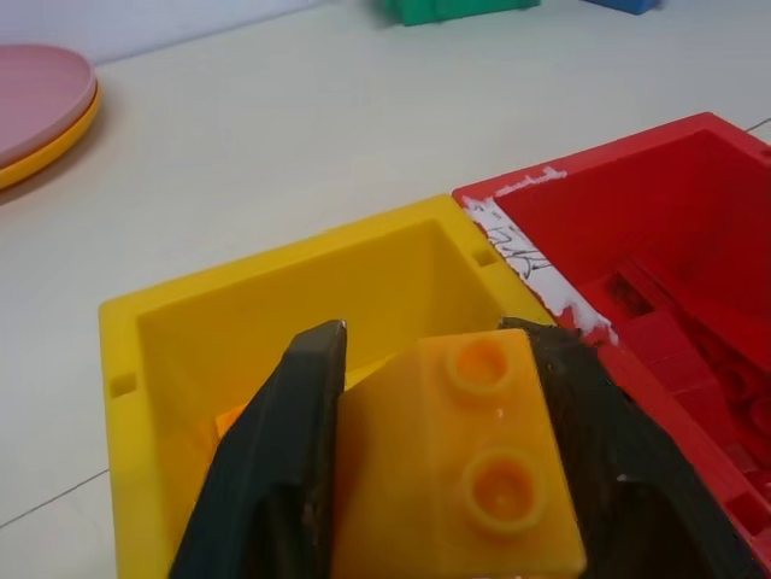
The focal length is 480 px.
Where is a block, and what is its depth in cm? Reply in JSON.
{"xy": [451, 485], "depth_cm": 6.3}
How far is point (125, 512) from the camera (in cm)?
11.1
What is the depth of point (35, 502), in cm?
19.3
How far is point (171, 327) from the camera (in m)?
0.15
